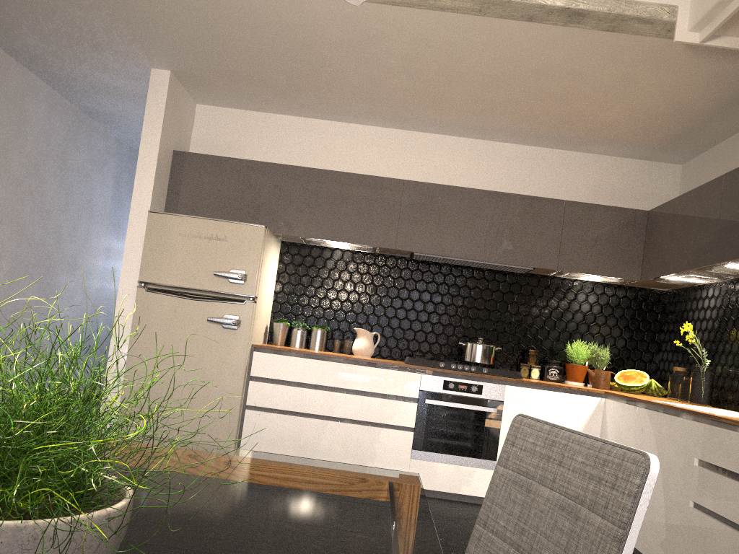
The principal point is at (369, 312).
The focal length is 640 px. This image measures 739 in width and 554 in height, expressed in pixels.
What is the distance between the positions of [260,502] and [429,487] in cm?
343

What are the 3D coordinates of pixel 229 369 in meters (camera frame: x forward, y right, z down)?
(4.35, -0.95, 0.39)

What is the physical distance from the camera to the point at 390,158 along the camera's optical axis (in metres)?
5.11

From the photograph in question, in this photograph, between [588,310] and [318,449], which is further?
[588,310]

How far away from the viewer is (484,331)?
16.5 ft

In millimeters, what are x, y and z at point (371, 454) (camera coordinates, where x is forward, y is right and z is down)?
(4411, 12, 985)

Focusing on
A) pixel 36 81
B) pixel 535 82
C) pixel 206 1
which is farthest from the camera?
pixel 36 81

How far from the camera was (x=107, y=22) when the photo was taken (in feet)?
12.8

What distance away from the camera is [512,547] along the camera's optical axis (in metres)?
1.14

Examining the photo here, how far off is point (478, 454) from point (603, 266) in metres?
1.66

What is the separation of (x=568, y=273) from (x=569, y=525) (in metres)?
3.97

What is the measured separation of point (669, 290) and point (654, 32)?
2360mm

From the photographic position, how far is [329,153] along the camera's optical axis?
16.8 ft

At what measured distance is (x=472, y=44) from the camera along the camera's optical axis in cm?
355

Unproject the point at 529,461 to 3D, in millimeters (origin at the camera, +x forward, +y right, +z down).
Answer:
(1191, 298, 278)

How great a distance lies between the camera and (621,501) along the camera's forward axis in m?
0.91

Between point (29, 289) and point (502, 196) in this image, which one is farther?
point (29, 289)

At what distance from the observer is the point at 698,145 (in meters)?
4.61

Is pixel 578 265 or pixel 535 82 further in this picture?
pixel 578 265

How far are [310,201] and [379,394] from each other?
1.52 m

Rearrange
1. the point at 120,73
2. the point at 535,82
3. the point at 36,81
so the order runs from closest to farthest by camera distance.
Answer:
the point at 535,82
the point at 120,73
the point at 36,81

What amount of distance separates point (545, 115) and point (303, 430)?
275cm

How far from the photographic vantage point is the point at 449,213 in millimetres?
4731
